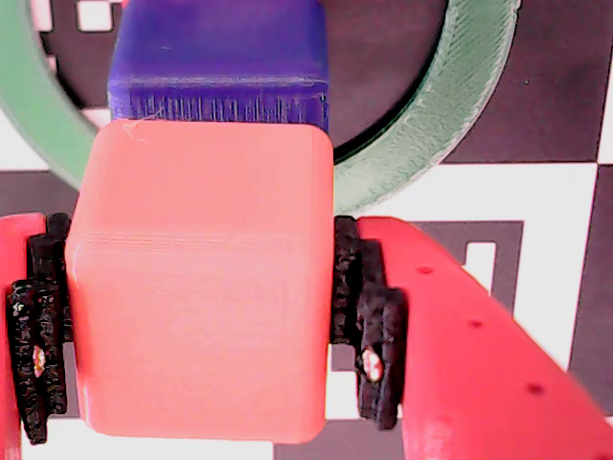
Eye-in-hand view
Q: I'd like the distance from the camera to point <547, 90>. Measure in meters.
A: 0.13 meters
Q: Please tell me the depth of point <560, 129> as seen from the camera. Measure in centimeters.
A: 13 centimeters
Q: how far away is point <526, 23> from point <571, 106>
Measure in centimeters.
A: 2 centimeters
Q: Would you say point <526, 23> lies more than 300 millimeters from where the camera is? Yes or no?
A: No
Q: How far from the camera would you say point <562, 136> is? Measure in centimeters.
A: 13 centimeters
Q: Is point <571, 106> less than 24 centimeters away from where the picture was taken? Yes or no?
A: Yes
